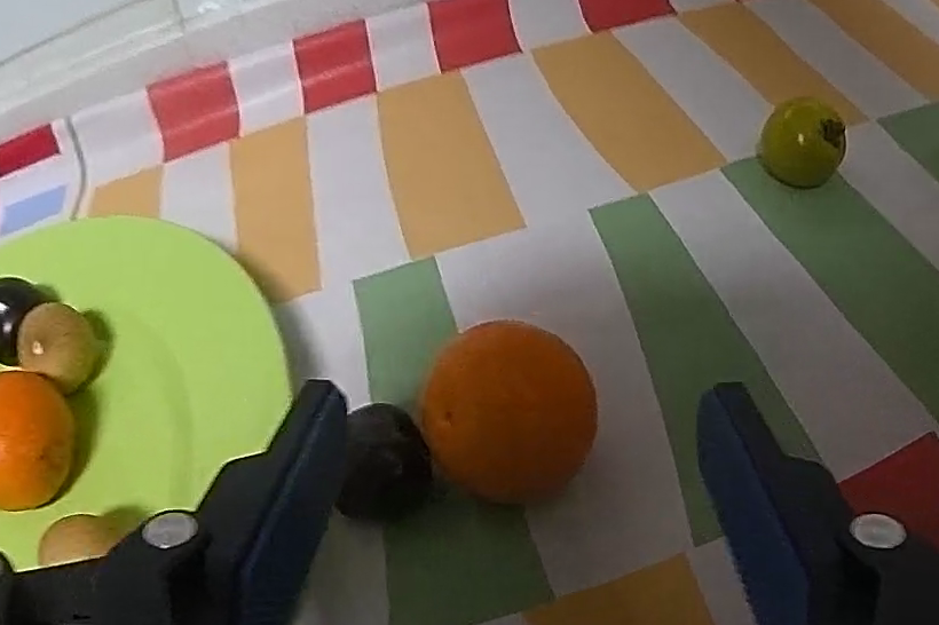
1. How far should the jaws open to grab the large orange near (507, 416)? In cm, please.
3.8 cm
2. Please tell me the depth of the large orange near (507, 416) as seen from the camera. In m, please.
0.139 m
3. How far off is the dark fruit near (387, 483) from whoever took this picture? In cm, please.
14.5 cm
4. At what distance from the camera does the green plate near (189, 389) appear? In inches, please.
7.0 in
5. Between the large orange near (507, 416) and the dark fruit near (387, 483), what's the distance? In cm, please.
3.3 cm
